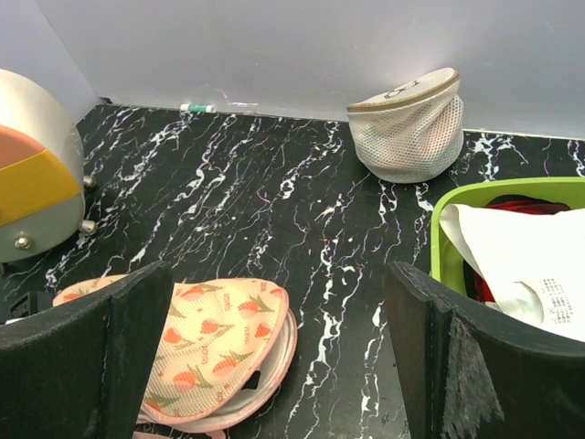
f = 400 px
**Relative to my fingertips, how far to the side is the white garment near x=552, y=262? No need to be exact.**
right 238 millimeters

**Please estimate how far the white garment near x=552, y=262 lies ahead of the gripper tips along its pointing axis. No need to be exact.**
112 millimeters

